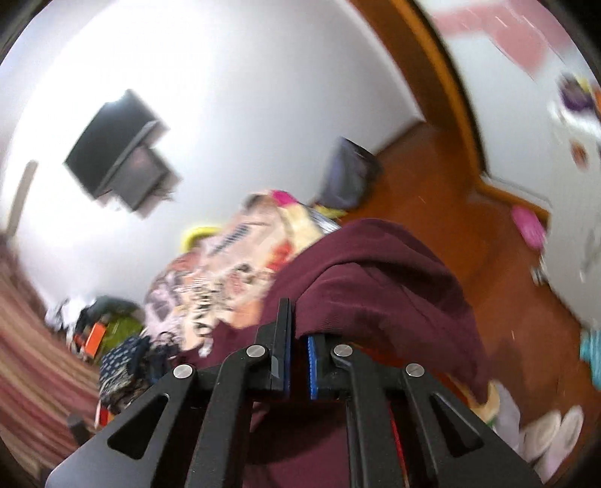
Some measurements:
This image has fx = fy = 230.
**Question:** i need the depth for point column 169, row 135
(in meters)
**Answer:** 1.24 meters

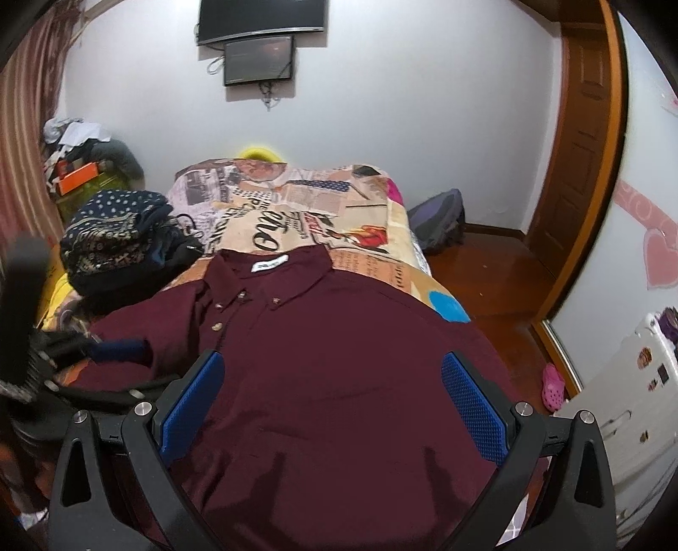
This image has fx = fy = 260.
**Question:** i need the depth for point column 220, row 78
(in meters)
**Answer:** 1.07 meters

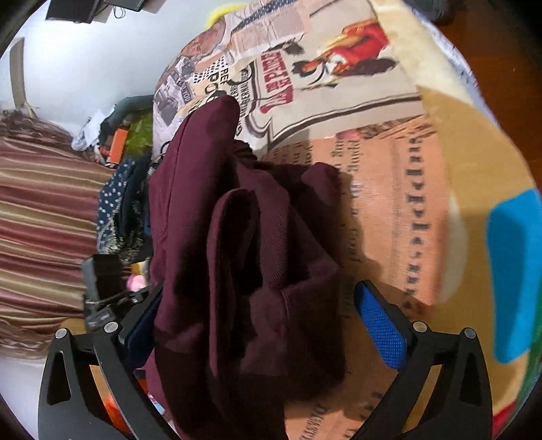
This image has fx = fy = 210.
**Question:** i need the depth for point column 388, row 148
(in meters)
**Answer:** 0.11 meters

